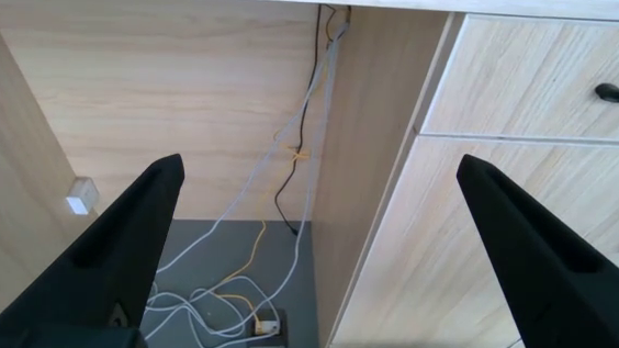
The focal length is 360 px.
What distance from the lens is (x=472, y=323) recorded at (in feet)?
2.40

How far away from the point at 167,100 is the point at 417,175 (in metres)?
0.70

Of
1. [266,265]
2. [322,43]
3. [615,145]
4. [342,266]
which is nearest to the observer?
[615,145]

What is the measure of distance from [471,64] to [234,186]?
0.89 metres

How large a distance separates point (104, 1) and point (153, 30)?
0.329 feet

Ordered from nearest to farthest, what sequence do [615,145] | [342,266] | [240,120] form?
[615,145] → [342,266] → [240,120]

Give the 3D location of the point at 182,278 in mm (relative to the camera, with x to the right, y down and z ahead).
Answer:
(-378, 313, 1086)

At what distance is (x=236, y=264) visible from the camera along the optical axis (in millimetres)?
1127

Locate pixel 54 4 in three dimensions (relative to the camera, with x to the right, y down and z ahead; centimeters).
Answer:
(-51.5, -34.1, 73.2)

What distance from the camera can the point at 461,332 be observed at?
0.76 meters

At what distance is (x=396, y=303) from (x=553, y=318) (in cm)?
61.6

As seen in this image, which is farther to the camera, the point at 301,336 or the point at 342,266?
the point at 301,336

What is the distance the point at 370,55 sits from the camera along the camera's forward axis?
1.792 feet

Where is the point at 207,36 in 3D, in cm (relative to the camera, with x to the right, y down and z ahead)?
(-21.7, -29.4, 78.9)

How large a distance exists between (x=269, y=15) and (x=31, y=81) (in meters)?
0.59

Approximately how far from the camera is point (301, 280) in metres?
1.11

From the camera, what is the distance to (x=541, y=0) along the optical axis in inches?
10.84

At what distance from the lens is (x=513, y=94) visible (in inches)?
13.38

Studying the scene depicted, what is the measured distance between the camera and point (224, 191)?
44.67 inches

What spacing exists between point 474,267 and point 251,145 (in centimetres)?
63.6

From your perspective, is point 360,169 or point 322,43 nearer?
point 360,169

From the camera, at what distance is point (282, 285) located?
1093mm

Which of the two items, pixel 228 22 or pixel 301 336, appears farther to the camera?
pixel 301 336
